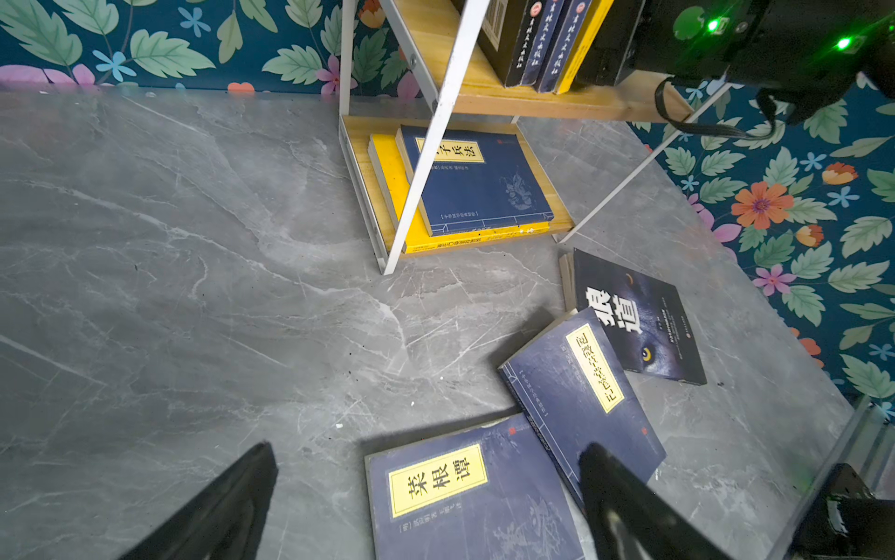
For the yellow book at pixel (383, 146), what's the left/right correction for the gripper in centimetres? Positive means left.

5.7

How far away from the fingertips is the navy book at pixel (467, 496) in centimetres?

21.8

How deep is the yellow book at pixel (383, 146) relative to the fingertips, in the gripper's pointing direction in centimetres?

32.9

